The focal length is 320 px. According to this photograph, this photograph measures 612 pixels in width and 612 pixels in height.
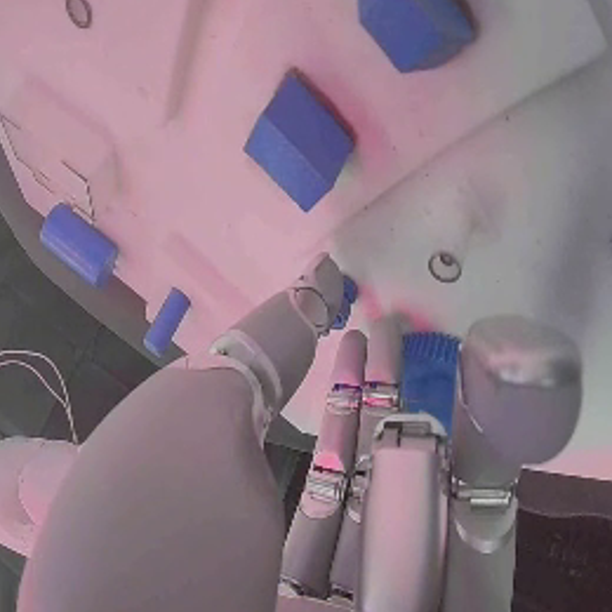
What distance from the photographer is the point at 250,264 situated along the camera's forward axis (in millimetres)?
162

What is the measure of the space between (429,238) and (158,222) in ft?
0.479

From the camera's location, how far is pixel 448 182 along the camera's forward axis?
0.285 feet

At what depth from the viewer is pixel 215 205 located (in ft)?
0.464

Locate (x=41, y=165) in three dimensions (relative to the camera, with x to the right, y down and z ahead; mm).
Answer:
(-153, -79, 150)

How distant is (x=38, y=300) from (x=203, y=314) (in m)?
1.229

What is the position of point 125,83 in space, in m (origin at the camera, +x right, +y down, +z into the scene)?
(-0.064, -0.072, 0.103)

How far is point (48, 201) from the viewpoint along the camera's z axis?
0.762 feet

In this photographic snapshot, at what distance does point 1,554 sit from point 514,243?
4.926 feet

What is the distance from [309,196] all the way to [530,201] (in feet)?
0.194

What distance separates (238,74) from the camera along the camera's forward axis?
0.089m

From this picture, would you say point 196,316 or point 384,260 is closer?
point 384,260

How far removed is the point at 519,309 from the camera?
0.331ft

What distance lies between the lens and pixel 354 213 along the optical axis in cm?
10.2

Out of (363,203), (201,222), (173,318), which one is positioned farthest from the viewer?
(173,318)

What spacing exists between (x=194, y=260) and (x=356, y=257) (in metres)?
0.099

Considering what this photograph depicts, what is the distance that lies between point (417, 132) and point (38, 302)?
1.389 metres

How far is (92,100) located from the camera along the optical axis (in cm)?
11.7

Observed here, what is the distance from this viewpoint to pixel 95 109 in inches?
4.76

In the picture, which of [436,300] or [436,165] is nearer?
[436,165]

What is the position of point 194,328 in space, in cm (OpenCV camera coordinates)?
(-9.0, 1.2, 24.9)

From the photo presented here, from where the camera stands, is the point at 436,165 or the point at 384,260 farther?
the point at 384,260

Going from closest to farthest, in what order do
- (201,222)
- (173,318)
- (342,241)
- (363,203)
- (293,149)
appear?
(293,149)
(363,203)
(342,241)
(201,222)
(173,318)
